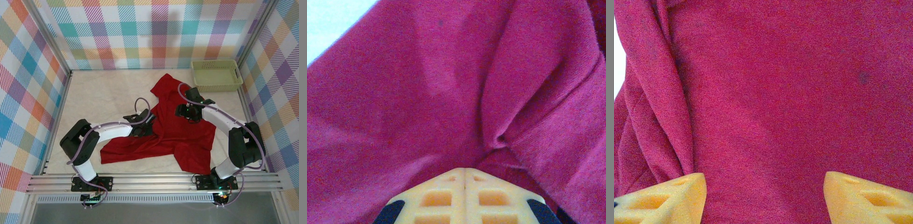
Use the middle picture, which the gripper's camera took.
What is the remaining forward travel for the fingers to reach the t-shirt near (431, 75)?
1.0 inches
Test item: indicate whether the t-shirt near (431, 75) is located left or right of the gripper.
left
